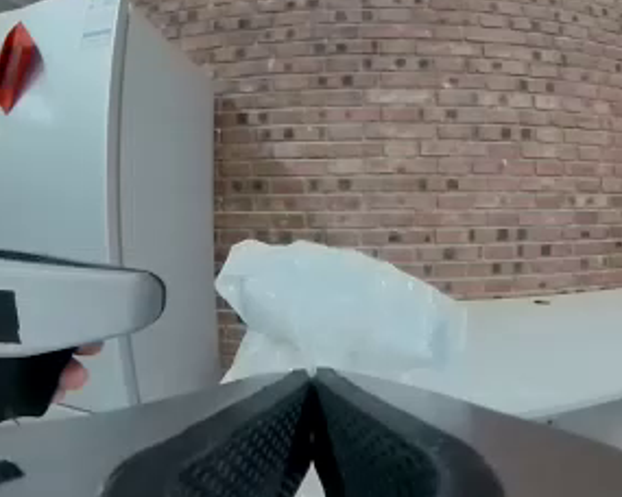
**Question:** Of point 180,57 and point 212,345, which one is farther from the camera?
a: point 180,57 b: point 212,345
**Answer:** b

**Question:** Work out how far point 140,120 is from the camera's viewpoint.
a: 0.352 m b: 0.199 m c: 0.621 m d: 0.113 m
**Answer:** c

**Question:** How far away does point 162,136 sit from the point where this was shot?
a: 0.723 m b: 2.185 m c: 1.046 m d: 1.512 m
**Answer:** a

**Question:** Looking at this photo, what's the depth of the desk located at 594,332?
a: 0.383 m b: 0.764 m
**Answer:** b

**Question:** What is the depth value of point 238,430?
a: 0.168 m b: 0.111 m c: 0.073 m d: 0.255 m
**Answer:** c

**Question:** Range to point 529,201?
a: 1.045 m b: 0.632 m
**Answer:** a

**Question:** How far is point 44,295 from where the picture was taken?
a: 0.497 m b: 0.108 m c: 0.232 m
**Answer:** b

